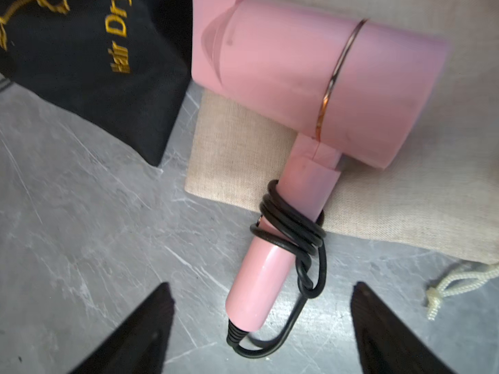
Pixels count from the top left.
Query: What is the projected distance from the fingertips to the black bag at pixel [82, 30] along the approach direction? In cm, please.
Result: Approx. 12.2 cm.
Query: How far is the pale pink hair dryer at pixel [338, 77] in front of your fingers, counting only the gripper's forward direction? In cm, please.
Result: Approx. 5.3 cm.
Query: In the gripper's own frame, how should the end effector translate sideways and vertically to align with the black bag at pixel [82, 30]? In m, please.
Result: It's 0.129 m to the left and 0.094 m up.
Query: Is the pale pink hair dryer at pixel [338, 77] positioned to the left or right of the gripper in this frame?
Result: I'd say right.
